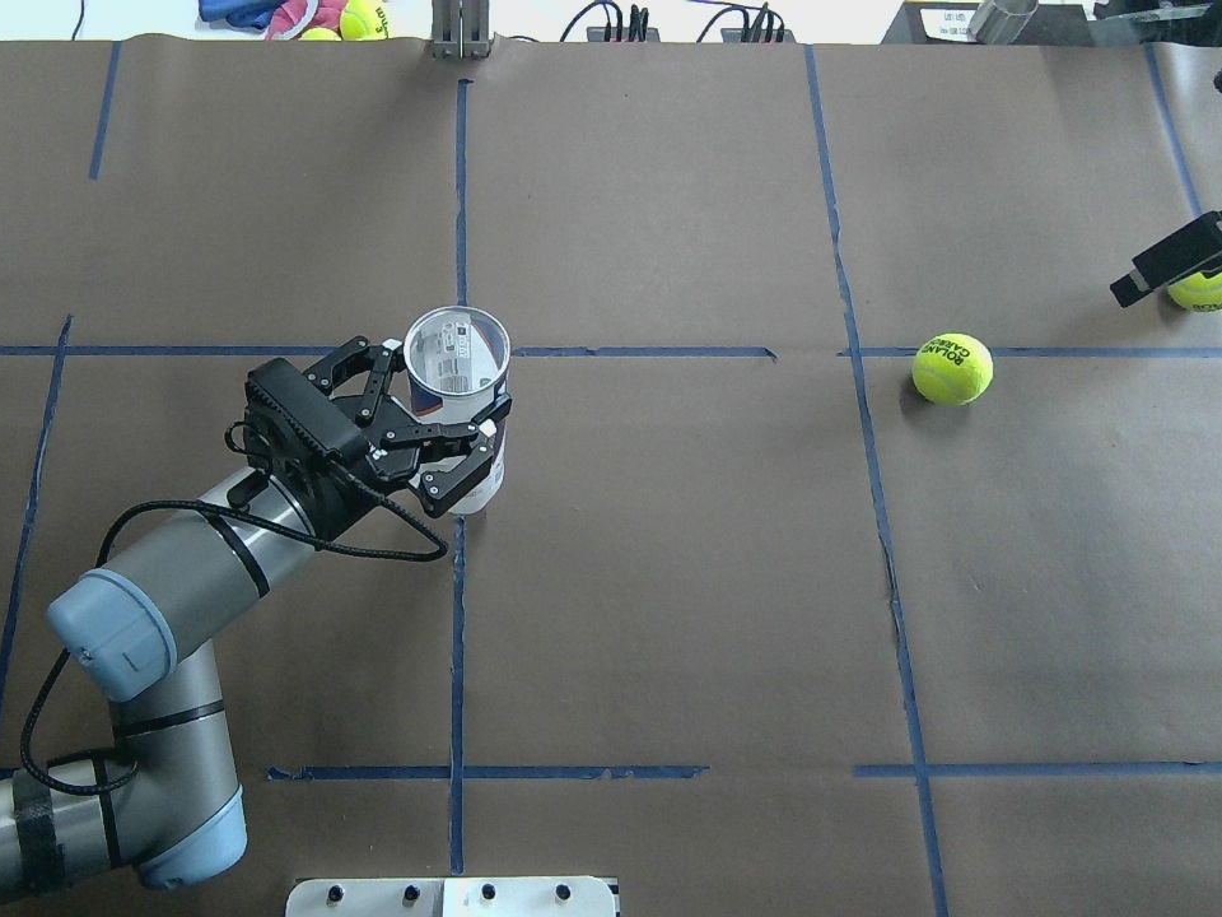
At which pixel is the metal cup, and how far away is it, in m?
(996, 22), 1.079 m
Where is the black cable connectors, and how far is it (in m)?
(763, 26), 1.119 m
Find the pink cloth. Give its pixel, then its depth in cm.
(329, 13), 115.4 cm
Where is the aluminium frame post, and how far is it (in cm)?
(458, 27), 99.1 cm
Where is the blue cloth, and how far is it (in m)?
(243, 15), 1.177 m
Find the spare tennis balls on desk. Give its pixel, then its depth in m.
(360, 19), 1.110 m
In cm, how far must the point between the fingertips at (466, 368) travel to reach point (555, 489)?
22.1
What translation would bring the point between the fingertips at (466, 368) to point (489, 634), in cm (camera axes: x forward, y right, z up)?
12.7, 1.8, -22.5
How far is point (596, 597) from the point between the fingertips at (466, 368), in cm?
26.8
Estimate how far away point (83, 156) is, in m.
0.977
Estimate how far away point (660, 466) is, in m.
0.856
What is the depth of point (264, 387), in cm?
52.7
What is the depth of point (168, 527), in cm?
54.1
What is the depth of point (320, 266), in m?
0.930
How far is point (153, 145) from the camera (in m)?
0.976
